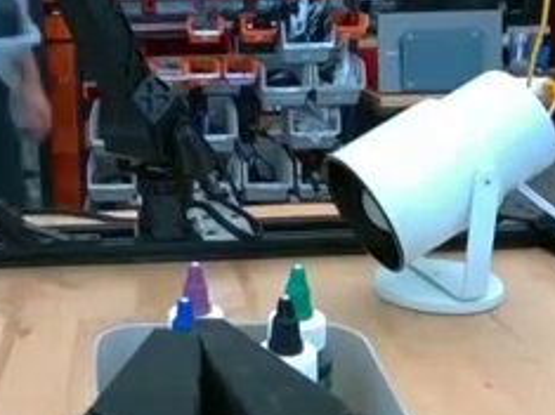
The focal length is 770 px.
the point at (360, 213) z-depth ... 67.1 centimeters.
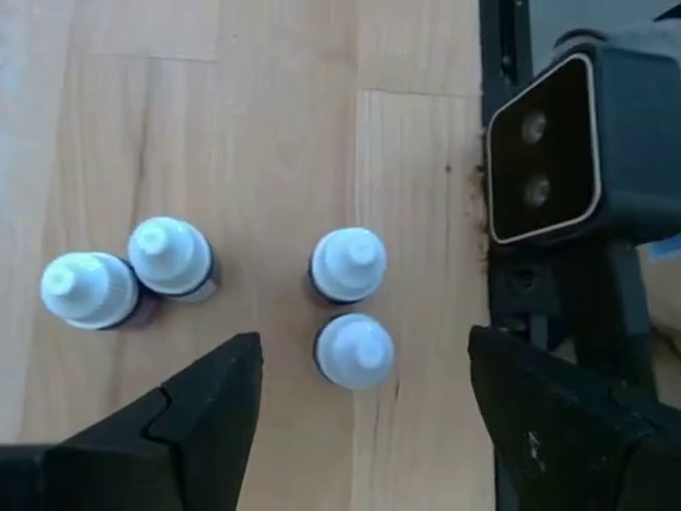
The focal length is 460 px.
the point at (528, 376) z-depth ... 8.2 centimeters.
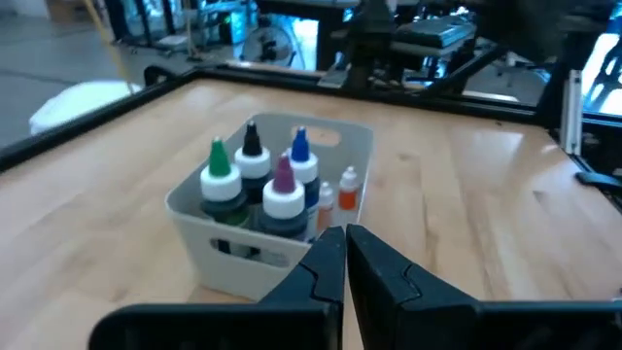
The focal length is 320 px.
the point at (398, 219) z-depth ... 34.4 centimeters.
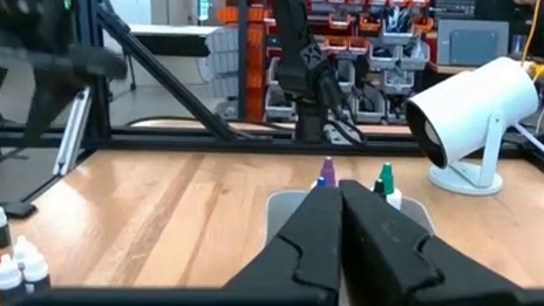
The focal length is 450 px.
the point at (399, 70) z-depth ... 222.4 centimeters.
